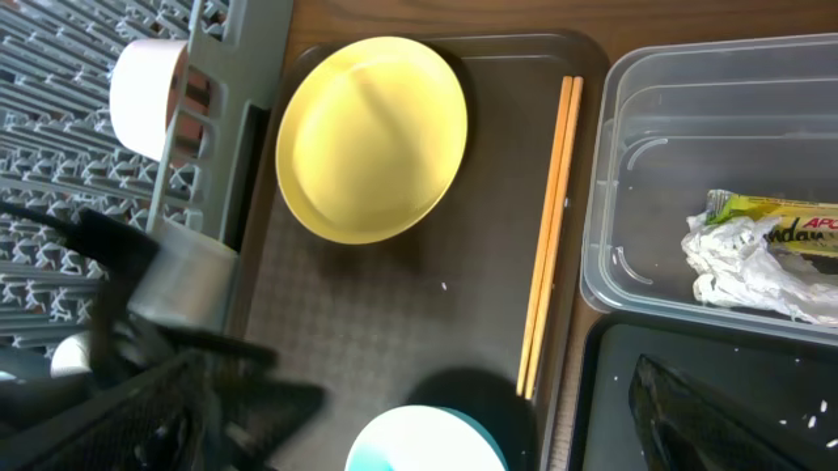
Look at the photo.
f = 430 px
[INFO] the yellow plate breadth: 18.5cm
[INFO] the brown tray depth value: 36.8cm
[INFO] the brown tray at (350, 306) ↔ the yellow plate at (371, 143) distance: 14.7cm
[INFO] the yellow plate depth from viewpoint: 38.4cm
